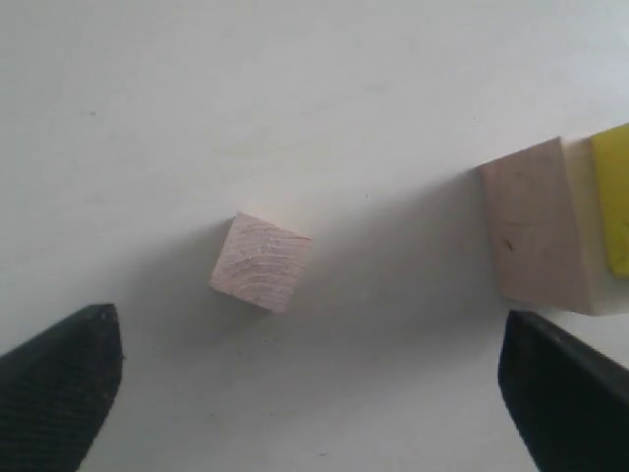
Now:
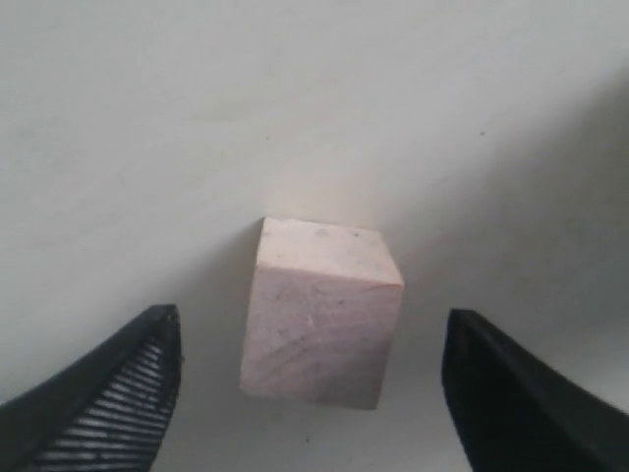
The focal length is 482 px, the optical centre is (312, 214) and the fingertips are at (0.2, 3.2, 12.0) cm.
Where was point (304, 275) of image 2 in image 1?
[261, 222]
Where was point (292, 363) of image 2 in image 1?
[244, 272]
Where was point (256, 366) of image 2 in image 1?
[222, 270]
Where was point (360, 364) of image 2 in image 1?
[281, 281]
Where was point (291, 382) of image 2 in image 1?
[241, 284]
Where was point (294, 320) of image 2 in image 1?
[250, 246]
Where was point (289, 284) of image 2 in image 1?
[252, 225]
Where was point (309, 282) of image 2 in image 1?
[262, 227]
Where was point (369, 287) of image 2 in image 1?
[293, 236]
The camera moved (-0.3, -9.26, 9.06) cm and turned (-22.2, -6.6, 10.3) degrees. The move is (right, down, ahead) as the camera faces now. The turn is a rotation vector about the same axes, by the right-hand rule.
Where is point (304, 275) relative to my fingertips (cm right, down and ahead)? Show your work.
Same point in image 1: (261, 222)
Lens distortion: small
Corrected for the turn = (261, 222) rotated by (22.2, 6.6, -10.3) degrees = (300, 33)
Shift in y = 33 − 275 = -242 px
Pixels from centre = 33 − 214 = -181 px
Depth = (focal length × move down − pixels from centre × move ahead) / shift = (482 × (-9.26) − (-181) × 9.06) / (-242) = (-4463.32 − (-1639.86)) / (-242) = -2823.46 / (-242) = 11.7 cm
Right of the camera = (x − centre x) × depth / focal length = (304 − 312) × 11.7 / 482 = -0.2 cm
Down from the camera = (y − centre y) × depth / focal length = (275 − 214) × 11.7 / 482 = 1.5 cm
Offset = (right, down, depth) − fingertips = (-0.2, 1.5, 11.7) − (0.2, 3.2, 12.0) = (-0.4, -1.7, -0.3) cm
Between the fingers? maybe
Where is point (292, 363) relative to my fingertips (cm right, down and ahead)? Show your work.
Same point in image 1: (244, 272)
Lens distortion: small
Corrected for the turn = (244, 272) rotated by (22.2, 6.6, -10.3) degrees = (294, 90)
Shift in y = 90 − 363 = -273 px
Pixels from centre = 90 − 214 = -124 px
Depth = (focal length × move down − pixels from centre × move ahead) / shift = (482 × (-9.26) − (-124) × 9.06) / (-273) = (-4463.32 − (-1123.44)) / (-273) = -3339.88 / (-273) = 12.2 cm
Right of the camera = (x − centre x) × depth / focal length = (292 − 312) × 12.2 / 482 = -0.5 cm
Down from the camera = (y − centre y) × depth / focal length = (363 − 214) × 12.2 / 482 = 3.8 cm
Offset = (right, down, depth) − fingertips = (-0.5, 3.8, 12.2) − (0.2, 3.2, 12.0) = (-0.7, 0.6, 0.2) cm
Between the fingers? yes
